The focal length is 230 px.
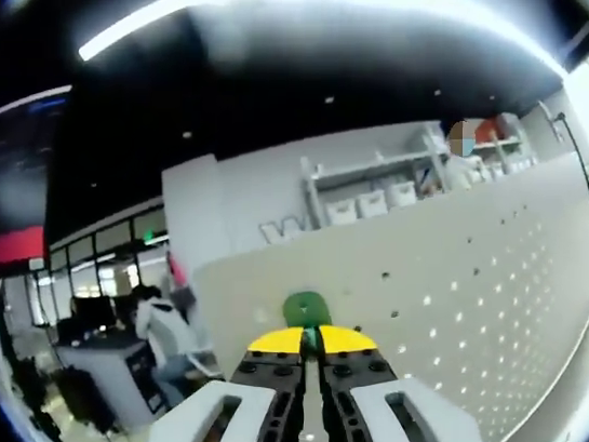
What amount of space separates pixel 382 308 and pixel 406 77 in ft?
9.05

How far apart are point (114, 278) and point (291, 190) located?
3.37m

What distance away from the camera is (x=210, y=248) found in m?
2.43

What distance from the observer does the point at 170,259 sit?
2199mm

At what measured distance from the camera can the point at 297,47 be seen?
1.46 meters

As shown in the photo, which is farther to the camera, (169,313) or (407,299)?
(169,313)

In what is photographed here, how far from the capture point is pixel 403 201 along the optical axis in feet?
6.59

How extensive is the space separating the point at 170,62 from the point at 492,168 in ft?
12.35

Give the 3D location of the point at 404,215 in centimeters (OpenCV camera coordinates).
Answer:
(7.0, -0.3, 13.5)

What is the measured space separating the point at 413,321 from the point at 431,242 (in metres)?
0.05

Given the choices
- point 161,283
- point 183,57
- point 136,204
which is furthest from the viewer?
point 136,204

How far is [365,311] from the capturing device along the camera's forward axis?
0.409 feet

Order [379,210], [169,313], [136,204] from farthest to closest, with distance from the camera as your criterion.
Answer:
[136,204], [379,210], [169,313]

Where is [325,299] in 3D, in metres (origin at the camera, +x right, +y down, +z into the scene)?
(0.018, 0.045, 0.126)

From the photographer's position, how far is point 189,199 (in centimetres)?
252.7

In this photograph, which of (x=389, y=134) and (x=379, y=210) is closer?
(x=379, y=210)

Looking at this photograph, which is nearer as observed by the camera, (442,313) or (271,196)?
(442,313)

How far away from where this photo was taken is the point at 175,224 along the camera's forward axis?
2.46 meters

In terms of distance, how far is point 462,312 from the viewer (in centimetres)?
12.4

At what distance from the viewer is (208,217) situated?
2498 mm

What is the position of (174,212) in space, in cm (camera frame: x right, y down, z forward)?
(-144.0, -10.0, 248.7)

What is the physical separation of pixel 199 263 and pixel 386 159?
2310 millimetres

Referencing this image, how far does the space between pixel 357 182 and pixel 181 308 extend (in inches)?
94.82
